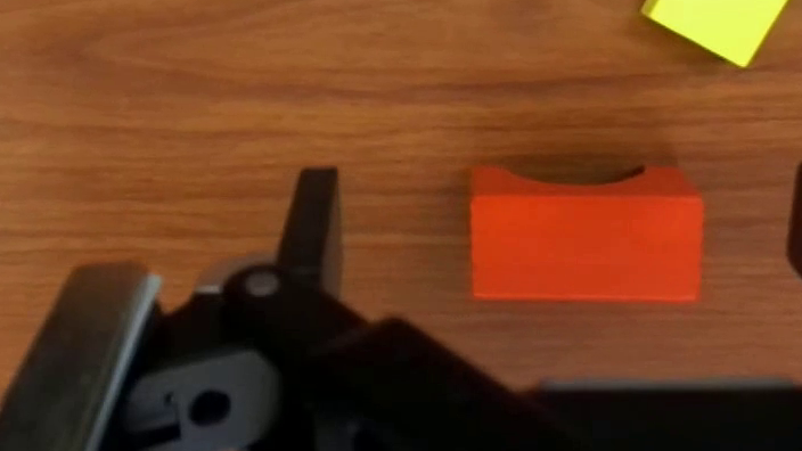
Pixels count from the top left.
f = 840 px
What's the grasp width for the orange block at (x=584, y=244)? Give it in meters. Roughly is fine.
about 0.03 m
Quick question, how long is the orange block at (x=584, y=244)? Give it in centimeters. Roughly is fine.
about 6 cm
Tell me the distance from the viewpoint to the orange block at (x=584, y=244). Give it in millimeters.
about 220 mm
